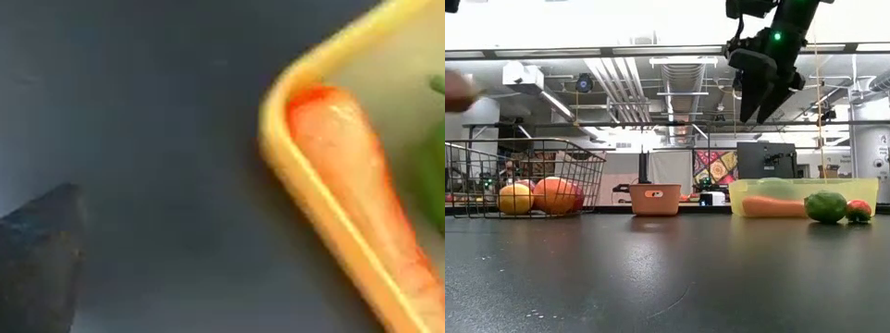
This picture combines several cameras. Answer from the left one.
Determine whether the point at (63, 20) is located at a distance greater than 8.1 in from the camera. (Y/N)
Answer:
Y
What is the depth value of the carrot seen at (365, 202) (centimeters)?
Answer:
24.7 cm
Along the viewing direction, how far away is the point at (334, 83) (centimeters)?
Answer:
28.3 cm
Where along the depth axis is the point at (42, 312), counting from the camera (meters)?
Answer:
0.088 m
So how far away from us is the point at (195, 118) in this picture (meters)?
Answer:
0.273 m
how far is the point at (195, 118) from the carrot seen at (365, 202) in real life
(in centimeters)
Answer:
7.9 cm
